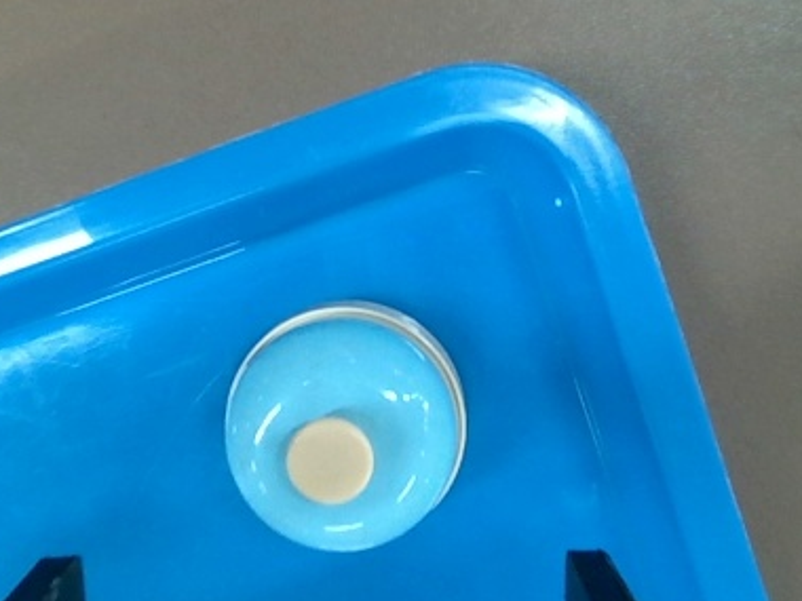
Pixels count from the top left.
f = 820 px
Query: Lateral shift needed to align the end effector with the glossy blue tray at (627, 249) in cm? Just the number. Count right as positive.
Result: 6.9
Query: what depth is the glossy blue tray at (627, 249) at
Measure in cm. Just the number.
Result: 19.1
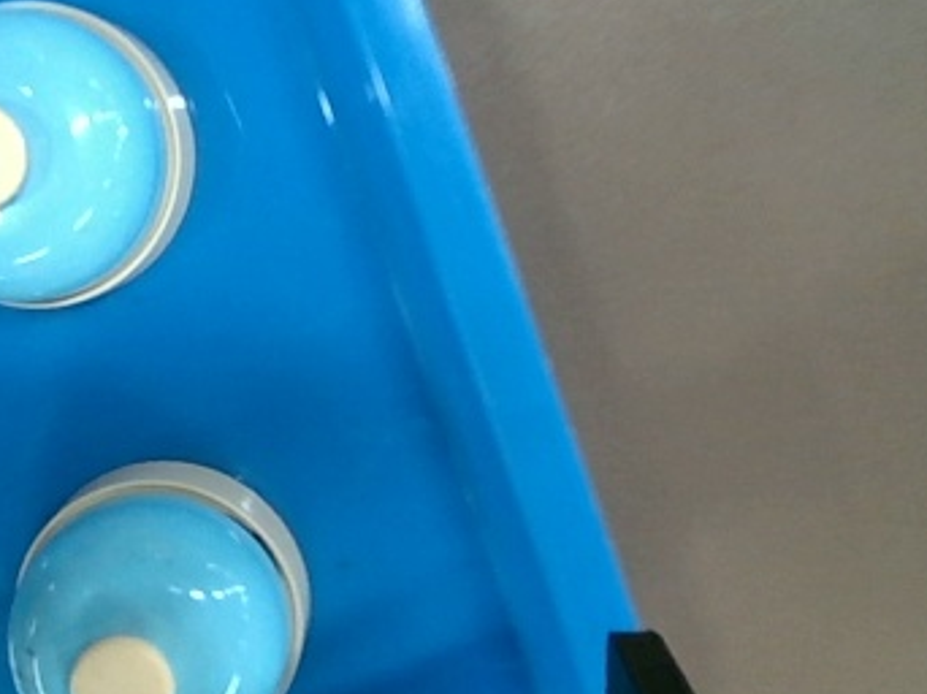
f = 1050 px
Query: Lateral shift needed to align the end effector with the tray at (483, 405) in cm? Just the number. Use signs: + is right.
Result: 3.4
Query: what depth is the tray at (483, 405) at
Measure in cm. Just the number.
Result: 20.6
